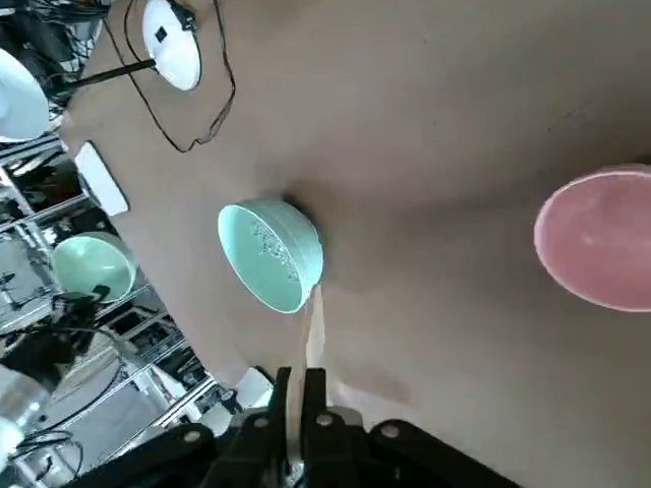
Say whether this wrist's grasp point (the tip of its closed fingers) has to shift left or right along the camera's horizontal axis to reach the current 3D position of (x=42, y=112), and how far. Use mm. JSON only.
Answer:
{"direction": "left", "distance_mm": 341}

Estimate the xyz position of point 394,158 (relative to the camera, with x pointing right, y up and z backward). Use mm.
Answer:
(79, 103, -463)

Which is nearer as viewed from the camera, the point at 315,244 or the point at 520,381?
the point at 520,381

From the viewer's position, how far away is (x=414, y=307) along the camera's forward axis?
0.575m

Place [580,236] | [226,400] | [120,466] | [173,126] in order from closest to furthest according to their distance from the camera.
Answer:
[120,466] < [580,236] < [173,126] < [226,400]

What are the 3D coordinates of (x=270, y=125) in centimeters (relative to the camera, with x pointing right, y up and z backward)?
(-8.5, 18.0, -58.9)

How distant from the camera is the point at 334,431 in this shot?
0.102 metres

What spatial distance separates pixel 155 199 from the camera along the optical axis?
3.581 ft

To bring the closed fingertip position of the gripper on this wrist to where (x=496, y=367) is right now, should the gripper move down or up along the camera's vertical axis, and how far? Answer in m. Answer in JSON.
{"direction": "down", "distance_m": 0.108}

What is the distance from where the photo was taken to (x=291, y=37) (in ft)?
1.563

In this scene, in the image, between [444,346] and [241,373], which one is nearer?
[444,346]

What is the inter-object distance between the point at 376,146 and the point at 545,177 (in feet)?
0.622

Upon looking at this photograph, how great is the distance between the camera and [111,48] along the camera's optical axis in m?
0.813

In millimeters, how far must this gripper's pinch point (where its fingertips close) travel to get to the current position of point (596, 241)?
310

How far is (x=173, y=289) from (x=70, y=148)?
0.632m

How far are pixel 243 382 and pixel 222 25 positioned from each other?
956 mm

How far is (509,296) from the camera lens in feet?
1.481

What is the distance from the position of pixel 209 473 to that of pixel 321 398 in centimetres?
4.9

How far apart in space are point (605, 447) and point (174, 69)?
31.60 inches

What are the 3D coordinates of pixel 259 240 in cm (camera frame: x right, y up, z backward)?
(-11.8, 0.9, -69.6)

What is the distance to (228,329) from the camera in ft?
4.035

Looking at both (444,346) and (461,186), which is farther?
(444,346)

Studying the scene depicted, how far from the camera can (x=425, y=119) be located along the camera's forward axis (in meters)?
0.410

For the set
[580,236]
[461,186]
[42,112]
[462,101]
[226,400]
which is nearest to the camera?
[580,236]

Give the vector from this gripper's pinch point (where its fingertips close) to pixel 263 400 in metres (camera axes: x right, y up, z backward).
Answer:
(-0.173, -0.391, -0.978)

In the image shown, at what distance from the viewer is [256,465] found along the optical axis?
87 millimetres

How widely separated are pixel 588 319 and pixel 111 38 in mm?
943
